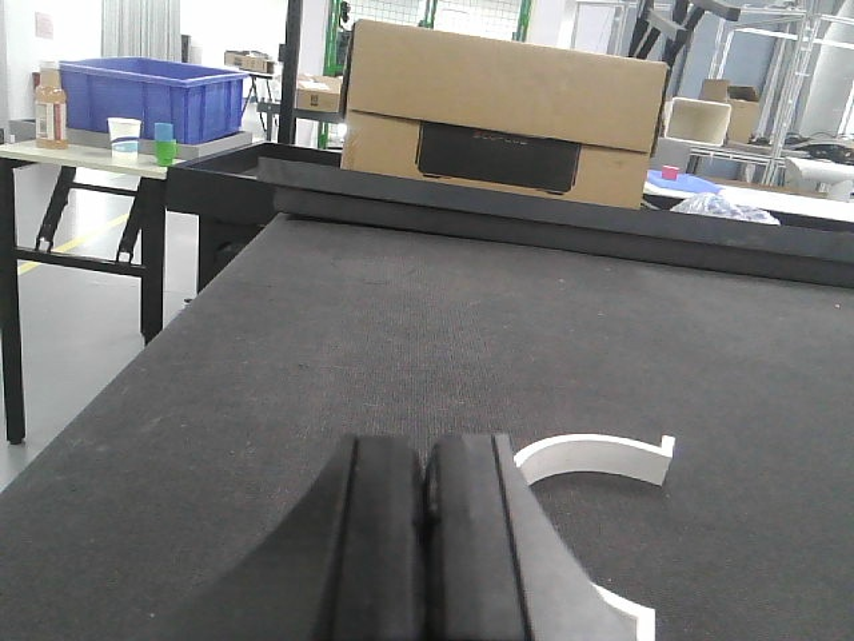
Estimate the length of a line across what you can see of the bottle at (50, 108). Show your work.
True size ~ 19.1 cm
Edges: (49, 61), (52, 147)
Apparent size = sqrt((52 - 49)**2 + (147 - 61)**2) = 86 px
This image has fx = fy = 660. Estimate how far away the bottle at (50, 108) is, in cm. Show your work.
Depth = focal length * true size / apparent size = 660 * 19.1 / 86 = 146.6 cm
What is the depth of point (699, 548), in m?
0.379
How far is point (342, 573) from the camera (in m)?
0.079
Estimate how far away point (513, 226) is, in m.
0.987
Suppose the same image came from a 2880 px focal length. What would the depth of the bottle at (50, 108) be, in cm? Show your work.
Depth = focal length * true size / apparent size = 2880 * 19.1 / 86 = 639.6 cm
